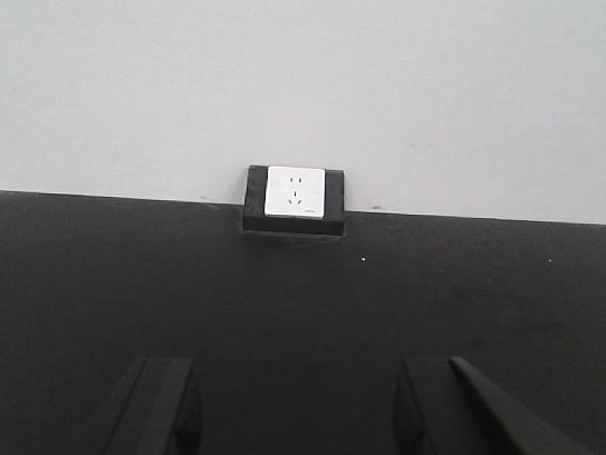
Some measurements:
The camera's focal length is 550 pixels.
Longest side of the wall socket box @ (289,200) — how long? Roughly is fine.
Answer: about 6 inches
